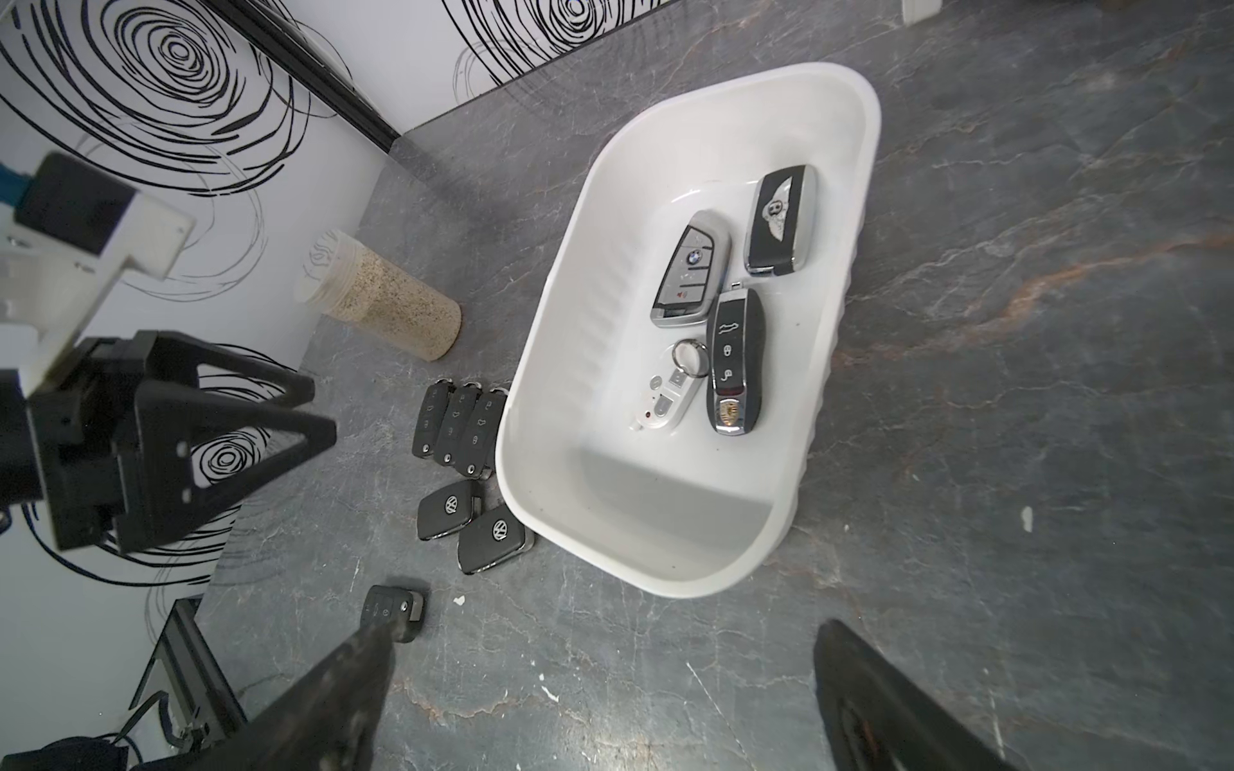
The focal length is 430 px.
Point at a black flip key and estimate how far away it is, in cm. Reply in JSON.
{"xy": [452, 507], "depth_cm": 32.6}
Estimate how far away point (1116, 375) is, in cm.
16.6
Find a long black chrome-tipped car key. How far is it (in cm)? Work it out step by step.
Location: (739, 322)
Edges: (732, 434), (739, 283)
Size in pixels = √((739 - 732)² + (434 - 283)²) = 151 px
Actual size ≈ 8.1 cm
Distance from the camera = focal length × actual size / size in pixels = 430 × 8.1 / 151 = 23.1 cm
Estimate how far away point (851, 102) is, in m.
0.201
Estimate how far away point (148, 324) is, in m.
0.559
